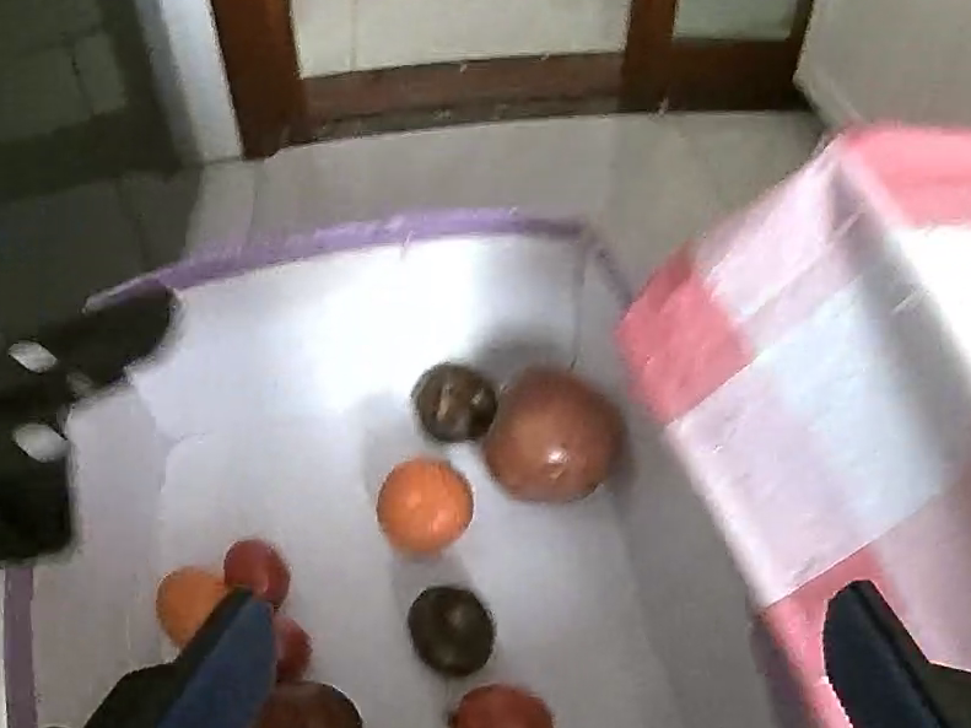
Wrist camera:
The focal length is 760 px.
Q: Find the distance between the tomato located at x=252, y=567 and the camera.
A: 0.343 meters.
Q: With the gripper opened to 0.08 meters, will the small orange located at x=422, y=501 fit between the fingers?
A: Yes.
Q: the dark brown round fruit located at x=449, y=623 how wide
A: 0.039 meters.
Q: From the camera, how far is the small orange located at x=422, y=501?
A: 0.359 meters.
